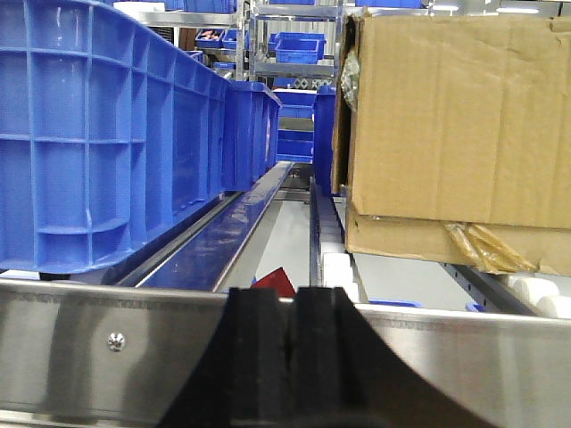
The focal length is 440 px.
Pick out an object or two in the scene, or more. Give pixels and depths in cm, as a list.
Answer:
- blue bin (99, 134): 27.0 cm
- steel rail (108, 349): 18.3 cm

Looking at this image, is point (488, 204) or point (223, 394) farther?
point (488, 204)

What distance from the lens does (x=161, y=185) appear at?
0.376 m

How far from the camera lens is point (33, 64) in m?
0.244

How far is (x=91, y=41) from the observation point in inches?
9.72

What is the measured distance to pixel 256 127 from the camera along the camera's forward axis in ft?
2.304

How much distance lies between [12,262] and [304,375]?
9.85 inches

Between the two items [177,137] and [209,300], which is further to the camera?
[177,137]

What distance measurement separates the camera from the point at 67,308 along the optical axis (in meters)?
0.190

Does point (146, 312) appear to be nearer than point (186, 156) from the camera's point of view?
Yes

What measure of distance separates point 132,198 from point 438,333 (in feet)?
0.730

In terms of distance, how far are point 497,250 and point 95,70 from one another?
0.310 metres

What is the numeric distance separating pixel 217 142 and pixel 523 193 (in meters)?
0.376

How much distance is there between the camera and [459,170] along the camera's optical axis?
13.42 inches

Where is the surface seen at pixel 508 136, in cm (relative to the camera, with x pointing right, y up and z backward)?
(16.3, 4.9, -33.2)

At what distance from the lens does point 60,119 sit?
25.5 centimetres

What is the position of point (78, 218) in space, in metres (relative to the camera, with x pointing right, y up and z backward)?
(-0.128, -0.010, -0.268)

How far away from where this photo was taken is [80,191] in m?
0.267
